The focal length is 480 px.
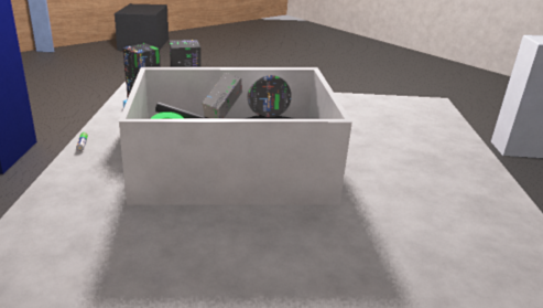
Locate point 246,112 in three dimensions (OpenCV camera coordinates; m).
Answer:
(-0.060, -0.099, 1.123)

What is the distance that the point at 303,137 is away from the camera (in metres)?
0.845

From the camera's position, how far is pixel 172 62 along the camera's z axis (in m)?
1.120

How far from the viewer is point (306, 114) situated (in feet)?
3.754

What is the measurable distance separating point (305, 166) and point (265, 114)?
13.2 centimetres

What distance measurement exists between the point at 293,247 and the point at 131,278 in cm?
26.5

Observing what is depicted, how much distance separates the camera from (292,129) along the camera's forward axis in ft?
2.740

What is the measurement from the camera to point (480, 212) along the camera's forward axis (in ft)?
3.054

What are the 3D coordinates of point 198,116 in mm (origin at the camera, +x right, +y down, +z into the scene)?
(-150, -78, 975)

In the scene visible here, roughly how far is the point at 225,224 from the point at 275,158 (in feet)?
0.484

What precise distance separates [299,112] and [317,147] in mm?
296

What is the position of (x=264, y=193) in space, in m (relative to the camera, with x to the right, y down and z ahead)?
(-0.013, 0.073, 0.890)

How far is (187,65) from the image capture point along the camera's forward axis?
1134 mm

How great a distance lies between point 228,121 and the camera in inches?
32.07

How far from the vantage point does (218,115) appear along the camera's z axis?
3.130 ft

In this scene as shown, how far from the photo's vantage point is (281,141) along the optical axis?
0.844 meters
